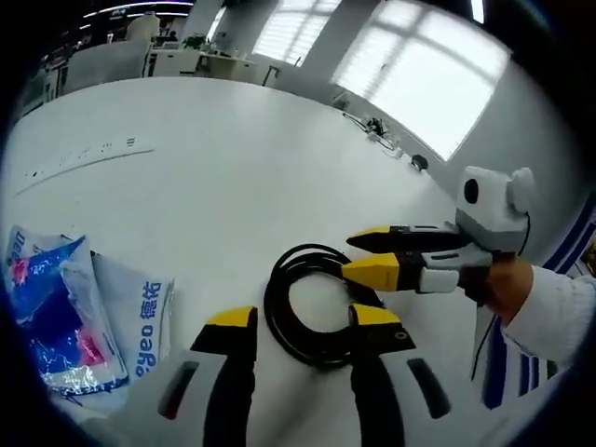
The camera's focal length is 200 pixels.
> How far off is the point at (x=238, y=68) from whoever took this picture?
Depth: 2166 millimeters.
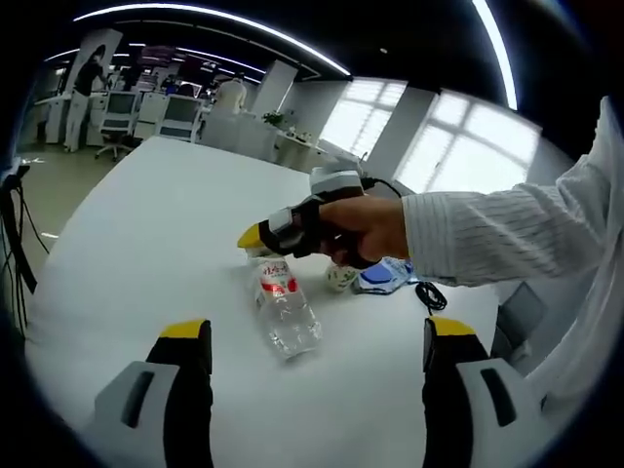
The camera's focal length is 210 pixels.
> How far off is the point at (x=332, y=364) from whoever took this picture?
Depth: 232 millimeters.
